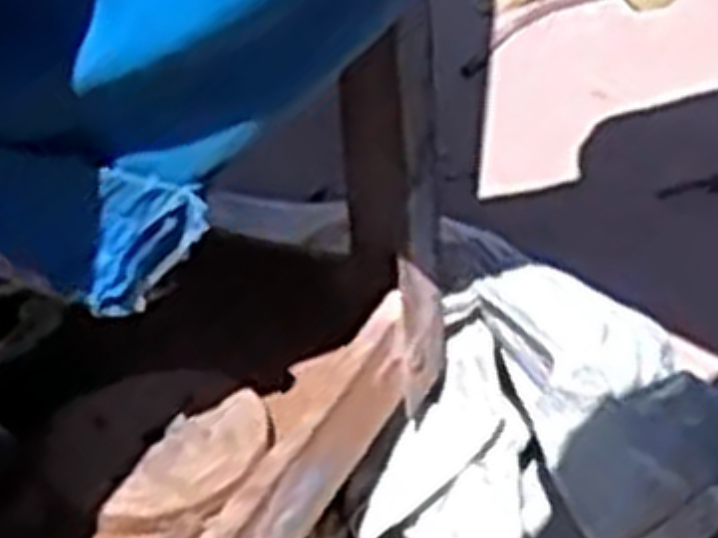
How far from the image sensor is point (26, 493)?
525 mm

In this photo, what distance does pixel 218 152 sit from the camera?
430mm

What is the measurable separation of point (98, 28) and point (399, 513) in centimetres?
27.8

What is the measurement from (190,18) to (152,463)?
20.8cm

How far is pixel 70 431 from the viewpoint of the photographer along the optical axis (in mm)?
552

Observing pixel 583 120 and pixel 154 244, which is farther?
pixel 583 120

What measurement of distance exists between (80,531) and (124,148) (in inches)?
6.14

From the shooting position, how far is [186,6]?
371mm

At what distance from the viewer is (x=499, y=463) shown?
0.606 metres

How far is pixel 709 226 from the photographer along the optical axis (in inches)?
31.56

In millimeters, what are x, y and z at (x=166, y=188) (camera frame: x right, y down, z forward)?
(-55, -23, 429)

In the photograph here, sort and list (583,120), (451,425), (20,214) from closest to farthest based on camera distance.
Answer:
(20,214)
(451,425)
(583,120)

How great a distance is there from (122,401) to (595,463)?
0.176 meters

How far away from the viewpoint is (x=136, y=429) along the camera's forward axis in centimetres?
55.4

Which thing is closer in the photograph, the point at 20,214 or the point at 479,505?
the point at 20,214

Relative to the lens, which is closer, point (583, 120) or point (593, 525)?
point (593, 525)

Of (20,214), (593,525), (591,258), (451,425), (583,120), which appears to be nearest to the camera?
(20,214)

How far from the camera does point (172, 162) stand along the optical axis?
0.427m

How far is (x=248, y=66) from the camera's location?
39.9 cm

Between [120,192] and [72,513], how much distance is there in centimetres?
14.3

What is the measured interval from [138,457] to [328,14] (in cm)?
20.9

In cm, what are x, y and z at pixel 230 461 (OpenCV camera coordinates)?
(-4.5, 6.7, 52.7)

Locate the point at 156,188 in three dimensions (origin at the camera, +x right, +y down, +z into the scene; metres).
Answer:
(-0.058, -0.023, 0.429)
